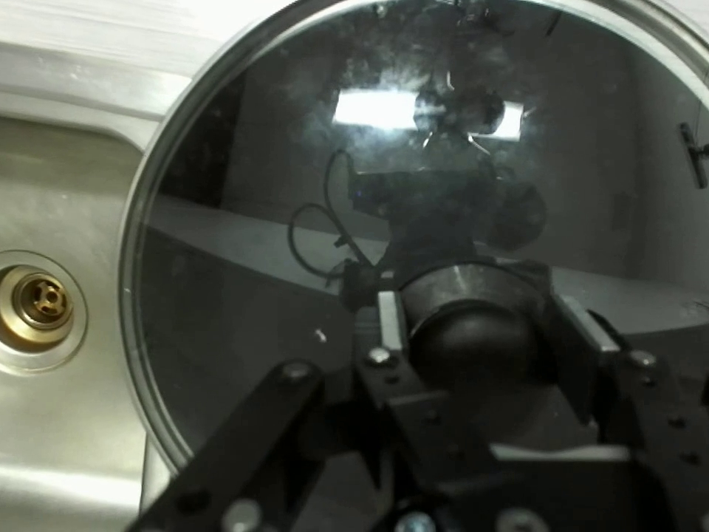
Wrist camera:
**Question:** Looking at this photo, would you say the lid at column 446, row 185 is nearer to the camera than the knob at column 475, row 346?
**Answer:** Nope.

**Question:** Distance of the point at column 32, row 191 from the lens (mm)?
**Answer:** 476

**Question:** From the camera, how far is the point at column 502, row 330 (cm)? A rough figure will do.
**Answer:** 16

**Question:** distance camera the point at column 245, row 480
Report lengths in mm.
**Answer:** 88

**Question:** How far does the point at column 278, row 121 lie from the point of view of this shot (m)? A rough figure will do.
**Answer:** 0.20

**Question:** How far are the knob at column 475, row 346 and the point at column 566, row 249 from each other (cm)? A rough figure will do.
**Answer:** 7

